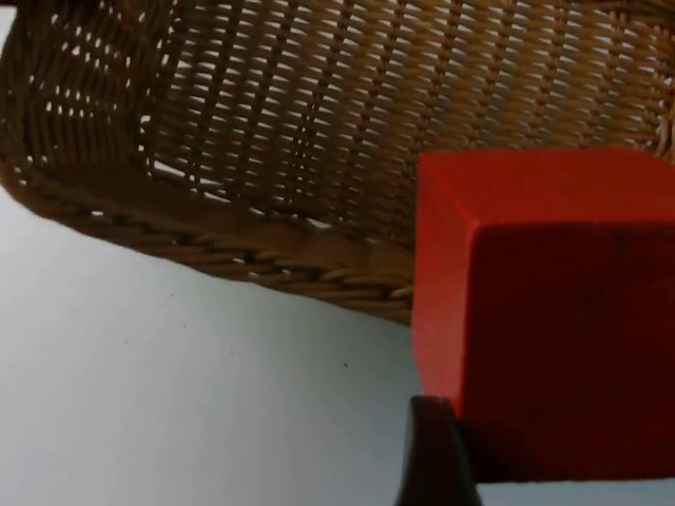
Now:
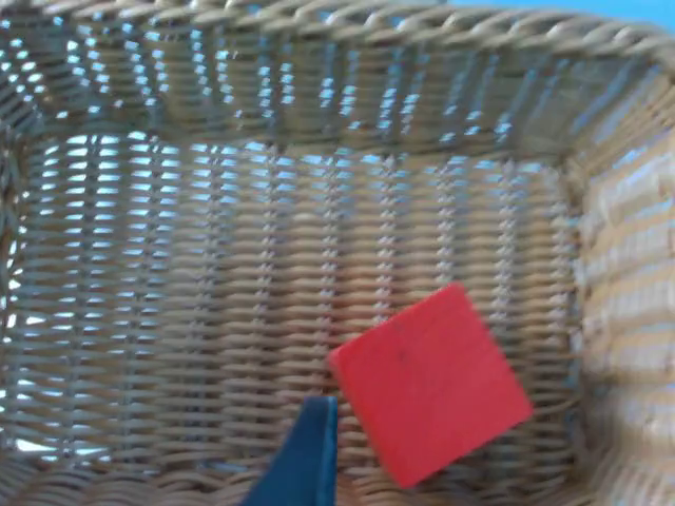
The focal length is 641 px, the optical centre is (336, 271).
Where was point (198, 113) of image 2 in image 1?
out of view
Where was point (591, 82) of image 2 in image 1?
out of view
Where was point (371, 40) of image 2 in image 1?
out of view
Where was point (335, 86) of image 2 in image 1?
out of view
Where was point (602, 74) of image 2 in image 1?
out of view
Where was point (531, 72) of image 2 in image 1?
out of view
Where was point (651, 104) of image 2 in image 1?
out of view
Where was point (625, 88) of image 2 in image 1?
out of view
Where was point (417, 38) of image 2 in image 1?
out of view
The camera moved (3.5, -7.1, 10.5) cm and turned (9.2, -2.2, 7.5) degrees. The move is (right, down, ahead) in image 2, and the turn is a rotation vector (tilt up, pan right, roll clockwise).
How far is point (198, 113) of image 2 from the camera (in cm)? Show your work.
In image 1: out of view, so can't triangulate
Estimated depth ≈ 26.2 cm
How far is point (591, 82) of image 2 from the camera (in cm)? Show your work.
In image 1: out of view, so can't triangulate
Estimated depth ≈ 24.0 cm
